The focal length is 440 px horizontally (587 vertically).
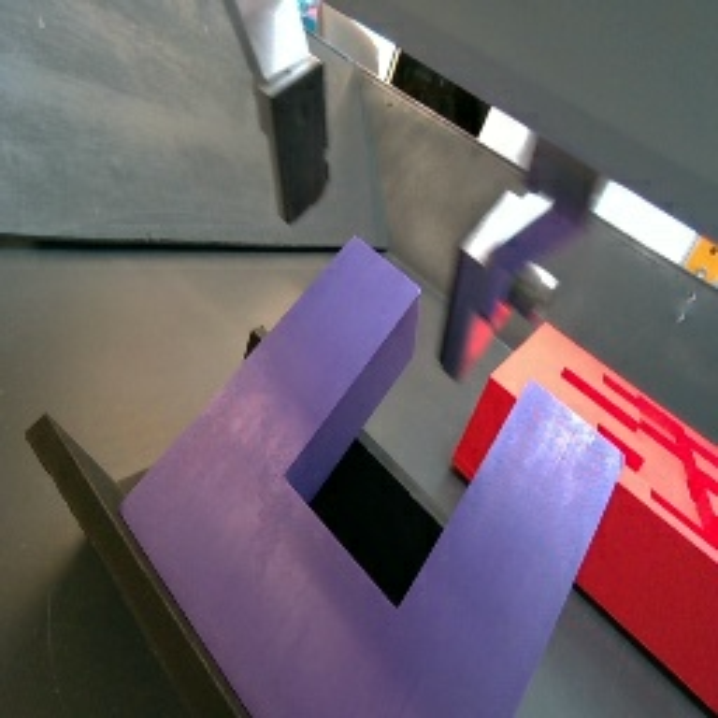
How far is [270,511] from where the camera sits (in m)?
0.12

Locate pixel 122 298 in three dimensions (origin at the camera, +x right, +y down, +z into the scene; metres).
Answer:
(-0.130, -0.025, 0.247)

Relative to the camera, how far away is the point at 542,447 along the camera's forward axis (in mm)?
120

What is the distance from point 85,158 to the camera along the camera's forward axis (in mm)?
268

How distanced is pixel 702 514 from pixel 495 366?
0.21 meters

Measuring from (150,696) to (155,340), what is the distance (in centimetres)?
14.7

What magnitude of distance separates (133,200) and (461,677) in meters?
0.29

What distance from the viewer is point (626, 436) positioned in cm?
28.9

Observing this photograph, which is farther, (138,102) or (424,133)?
(424,133)

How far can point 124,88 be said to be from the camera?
0.30 m

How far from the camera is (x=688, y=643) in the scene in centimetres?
21.6

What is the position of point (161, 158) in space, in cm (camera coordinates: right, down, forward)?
(-13.8, -10.9, 31.5)

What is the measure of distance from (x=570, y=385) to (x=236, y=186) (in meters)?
0.29

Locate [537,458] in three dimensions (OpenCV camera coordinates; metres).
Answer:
(0.051, 0.021, 0.119)

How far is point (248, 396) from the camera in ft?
0.43

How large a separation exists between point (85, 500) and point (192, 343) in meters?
0.14

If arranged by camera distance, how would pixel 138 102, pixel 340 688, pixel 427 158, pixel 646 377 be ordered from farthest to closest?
pixel 427 158, pixel 646 377, pixel 138 102, pixel 340 688

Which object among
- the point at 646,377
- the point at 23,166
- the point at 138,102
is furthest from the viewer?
the point at 646,377

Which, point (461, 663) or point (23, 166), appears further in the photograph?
point (23, 166)

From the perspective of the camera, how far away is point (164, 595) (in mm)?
103

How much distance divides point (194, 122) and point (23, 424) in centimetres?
24.6

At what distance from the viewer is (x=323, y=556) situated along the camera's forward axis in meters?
0.11
